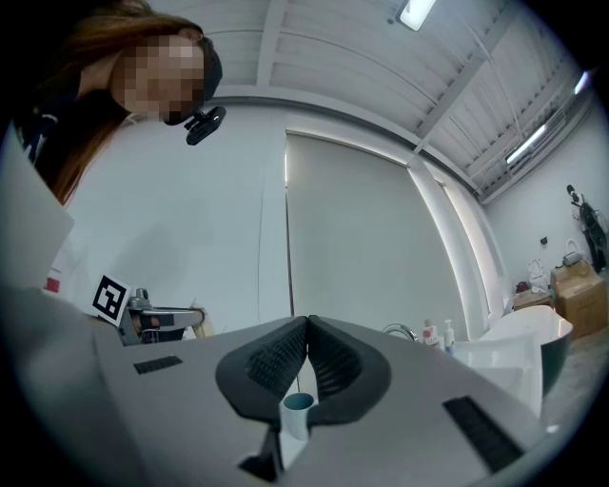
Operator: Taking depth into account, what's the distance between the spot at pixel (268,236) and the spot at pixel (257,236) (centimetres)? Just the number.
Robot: 4.0
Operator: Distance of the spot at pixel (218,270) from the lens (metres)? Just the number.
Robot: 0.412
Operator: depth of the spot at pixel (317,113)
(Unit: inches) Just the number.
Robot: 45.7
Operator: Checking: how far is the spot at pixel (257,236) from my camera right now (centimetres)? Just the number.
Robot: 49.1
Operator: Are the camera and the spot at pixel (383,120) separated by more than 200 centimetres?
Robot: no
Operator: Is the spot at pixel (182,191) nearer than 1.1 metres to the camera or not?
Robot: yes
